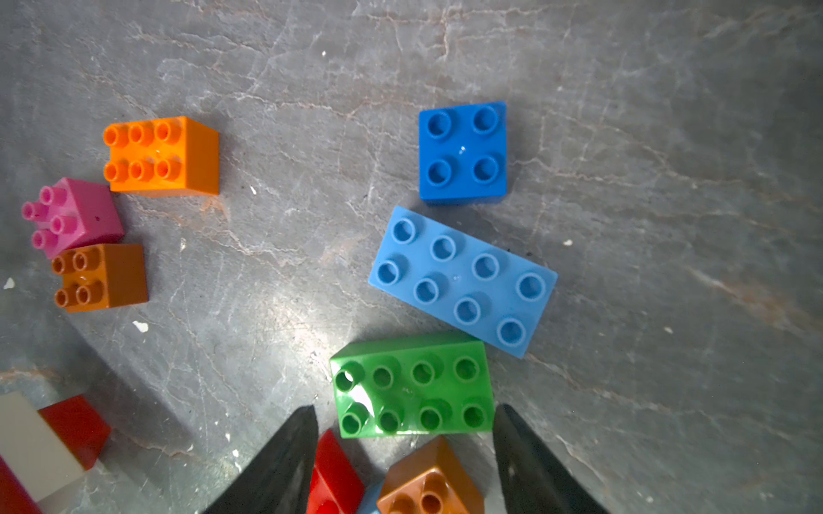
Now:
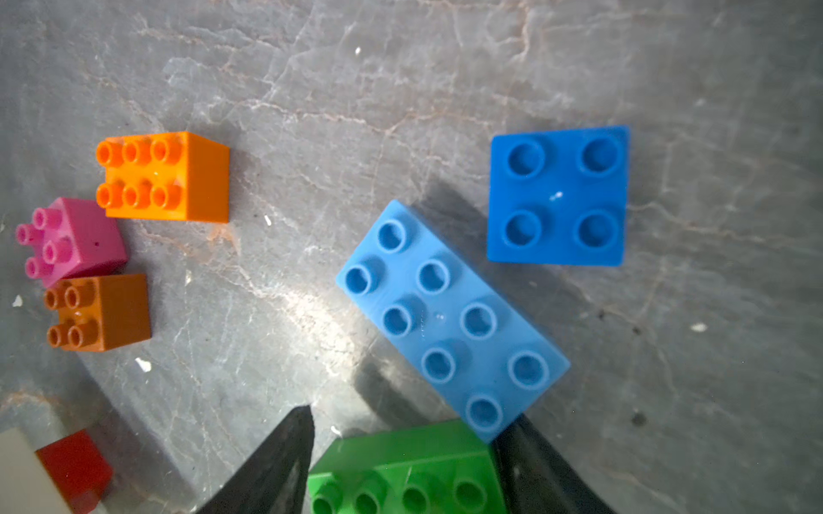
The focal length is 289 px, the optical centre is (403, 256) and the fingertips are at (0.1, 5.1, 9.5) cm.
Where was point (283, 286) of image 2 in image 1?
[268, 243]
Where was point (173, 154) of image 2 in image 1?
[173, 134]
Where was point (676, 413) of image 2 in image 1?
[557, 305]
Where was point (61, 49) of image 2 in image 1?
[57, 51]
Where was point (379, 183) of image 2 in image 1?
[344, 155]
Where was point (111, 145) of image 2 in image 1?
[117, 129]
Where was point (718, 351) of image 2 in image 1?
[580, 258]
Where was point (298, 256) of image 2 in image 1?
[280, 218]
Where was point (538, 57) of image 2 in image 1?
[455, 58]
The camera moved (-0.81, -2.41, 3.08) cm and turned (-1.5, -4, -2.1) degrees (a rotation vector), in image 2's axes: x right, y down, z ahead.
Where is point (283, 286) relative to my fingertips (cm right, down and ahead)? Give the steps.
Match in image 1: (268, 243)
Lens distortion: small
Corrected for the turn = (268, 243) rotated by (1.5, 4, 2.1) degrees = (292, 231)
Shift in y = 231 − 286 = -55 px
Pixels from centre = 231 − 256 = -25 px
Depth = (focal length × move down − pixels from centre × move ahead) ÷ shift = (289 × (-2.41) − (-25) × 3.08) ÷ (-55) = (-696.49 − (-77)) ÷ (-55) = -619.49 ÷ (-55) = 11.3 cm
Right of the camera = (x − centre x) × depth ÷ focal length = (283 − 403) × 11.3 ÷ 289 = -4.7 cm
Down from the camera = (y − centre y) × depth ÷ focal length = (286 − 256) × 11.3 ÷ 289 = 1.2 cm
Offset = (right, down, depth) − fingertips = (-4.7, 1.2, 11.3) − (0.1, 5.1, 9.5) = (-4.8, -3.9, 1.8) cm
Would the fingertips close on that exact spot? no
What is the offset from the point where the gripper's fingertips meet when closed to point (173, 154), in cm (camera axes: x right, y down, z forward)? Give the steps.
Match in image 1: (173, 134)
Lens distortion: small
Corrected for the turn = (173, 134) rotated by (1.5, 4, 2.1) degrees = (206, 124)
Shift in x = 206 − 173 = 33 px
Pixels from centre = 206 − 403 = -197 px
Depth = (focal length × move right − pixels from centre × move ahead) ÷ shift = (289 × (-0.81) − (-197) × 3.08) ÷ 33 = (-234.09 − (-606.76)) ÷ 33 = 372.67 ÷ 33 = 11.3 cm
Right of the camera ≈ -9.0 cm
Down from the camera ≈ -3.7 cm
Offset = (right, down, depth) − fingertips = (-9.0, -3.7, 11.3) − (0.1, 5.1, 9.5) = (-9.1, -8.8, 1.8) cm
Would the fingertips close on that exact spot? no
